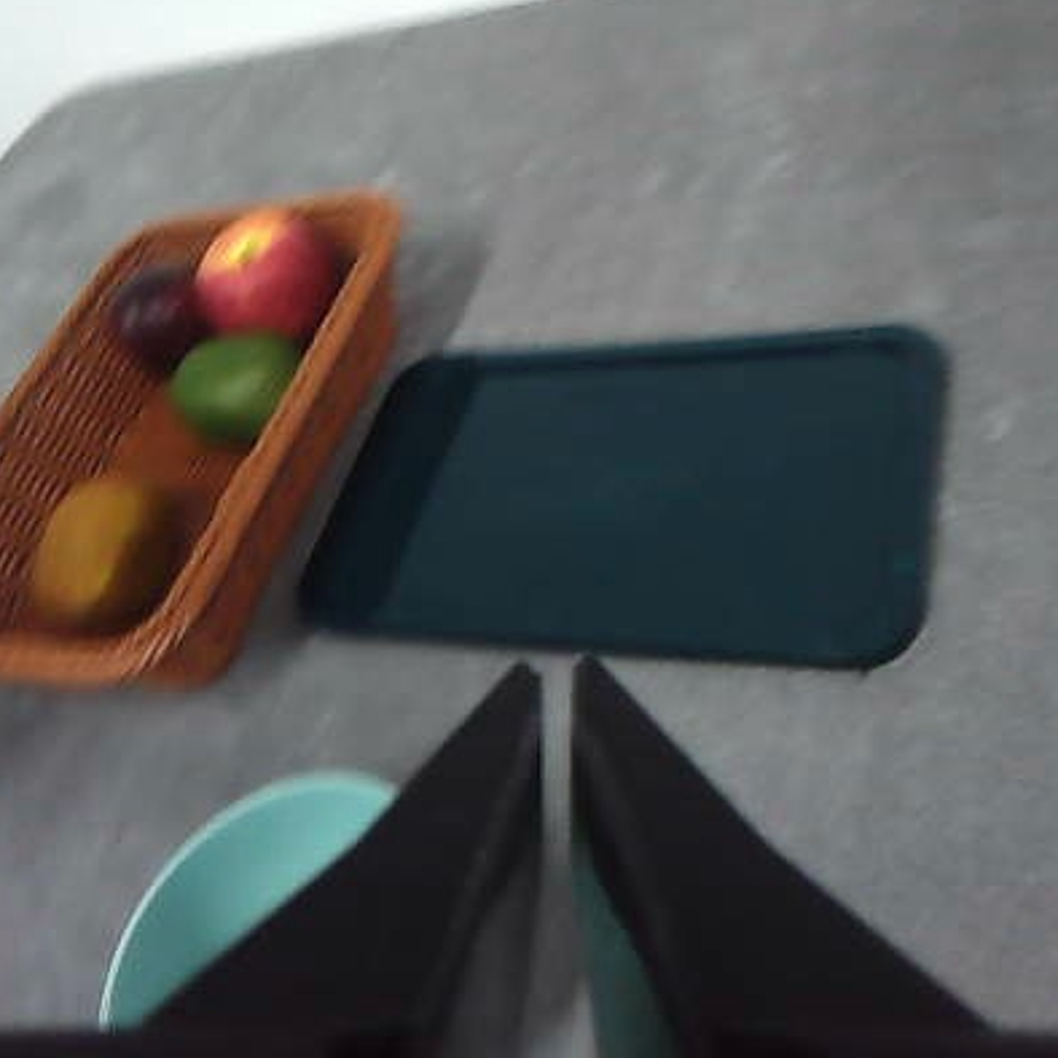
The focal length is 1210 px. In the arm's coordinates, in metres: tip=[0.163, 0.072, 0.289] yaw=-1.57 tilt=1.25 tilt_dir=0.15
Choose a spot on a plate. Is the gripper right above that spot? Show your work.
Plate: at (637, 492)
Where the gripper would land: below the image
Offset right in the image ≈ -0.070 m
Offset up in the image ≈ 0.285 m
Image right, in the arm's axes = (cos(yaw), sin(yaw)) = (cos(-1.57), sin(-1.57)) = (0.001, -1.000)
Image up, in the arm's axes = (-sin(yaw), cos(yaw)) = (1.000, 0.001)
Move = offset right · image right + offset up · image up = -0.070 · (0.001, -1.000) + 0.285 · (1.000, 0.001) = (0.285, 0.070) m
Goal = tip + move = (0.163, 0.072) + (0.285, 0.070) = (0.448, 0.142) m
Distance to move = √(0.285² + 0.070²) = 0.293 m
Lined up (within 0.02 m)? 0.293 ≥ 0.02, so no
